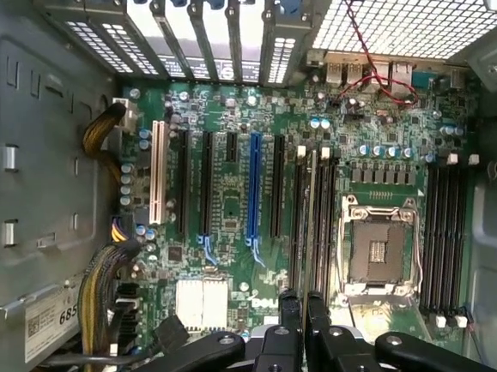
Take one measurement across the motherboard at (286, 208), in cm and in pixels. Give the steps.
Real size ≈ 27.6 cm
Edges: (119, 212), (426, 206)
Size in the image = √((426 - 119)² + (212 - 206)²) = 307 px
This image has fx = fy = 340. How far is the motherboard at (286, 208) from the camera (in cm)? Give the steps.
Distance = focal length · real size / size in the image = 340 · 27.6 / 307 = 30.6 cm
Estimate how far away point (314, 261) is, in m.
0.304
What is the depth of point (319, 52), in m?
0.267
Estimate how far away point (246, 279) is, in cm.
30.3
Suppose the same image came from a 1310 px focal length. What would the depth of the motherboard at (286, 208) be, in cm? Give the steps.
Distance = focal length · real size / size in the image = 1310 · 27.6 / 307 = 117.8 cm
